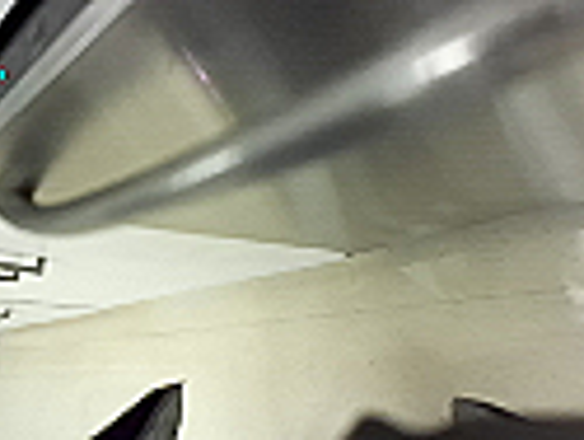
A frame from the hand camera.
Question: depth of the spot at (268, 372)
Answer: It's about 1047 millimeters away.

Question: Let me know the depth of the spot at (539, 287).
Answer: Its depth is about 764 millimeters.

Question: What's nearer the camera in this picture, the spot at (53, 53) or the spot at (441, 287)?
Answer: The closer one is the spot at (53, 53).

Question: From the camera, how far is the spot at (390, 53)?
Answer: Estimated at 186 millimeters.

Question: Tell me if the spot at (235, 138) is nearer to the camera than 300 millimeters. Yes or no?
Answer: yes

Question: Let me know the depth of the spot at (287, 161).
Answer: Roughly 205 millimeters.

Question: Q: distance between the spot at (390, 53) and the spot at (287, 161)?
Answer: My estimate is 65 millimeters.

